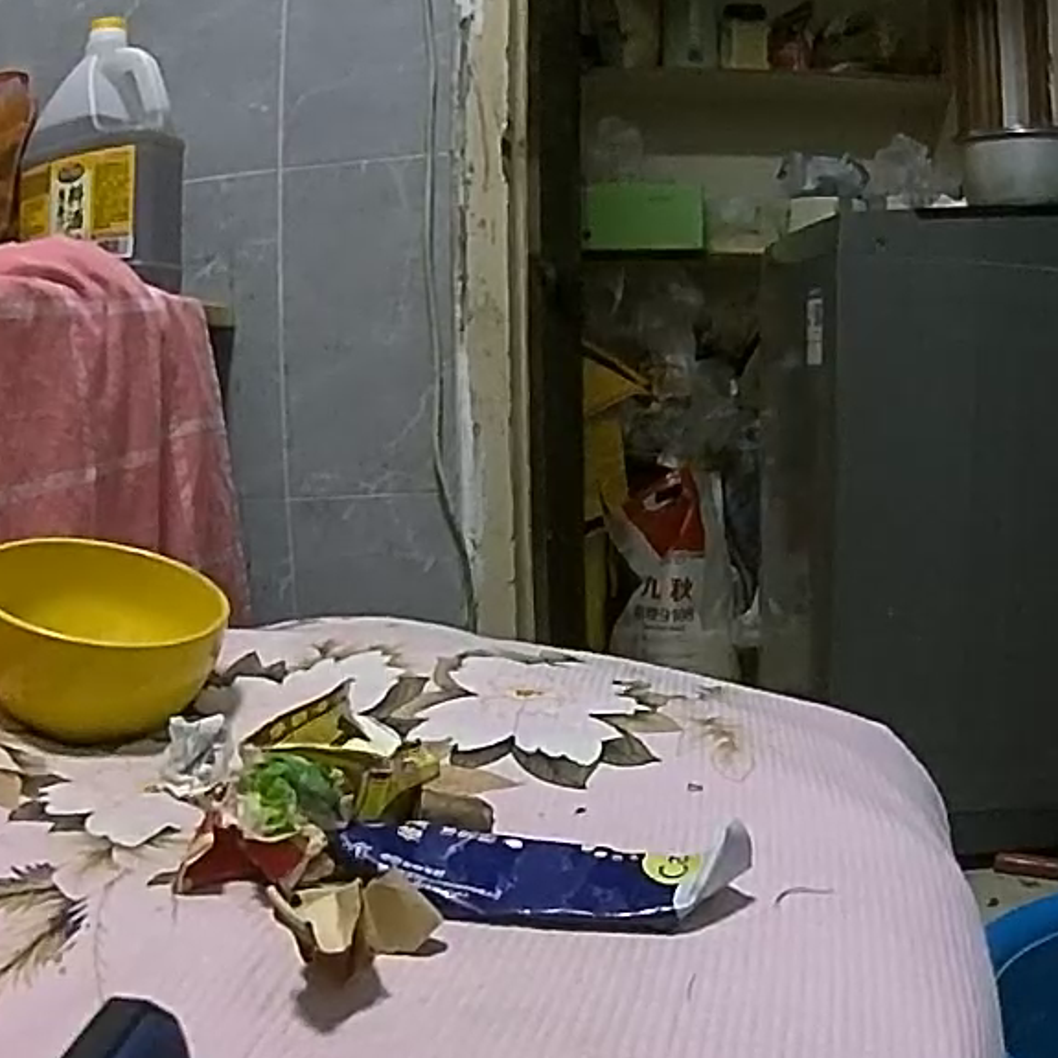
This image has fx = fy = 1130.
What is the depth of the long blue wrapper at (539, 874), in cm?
39.2
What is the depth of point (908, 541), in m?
1.333
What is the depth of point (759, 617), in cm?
191.0
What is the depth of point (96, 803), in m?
0.434
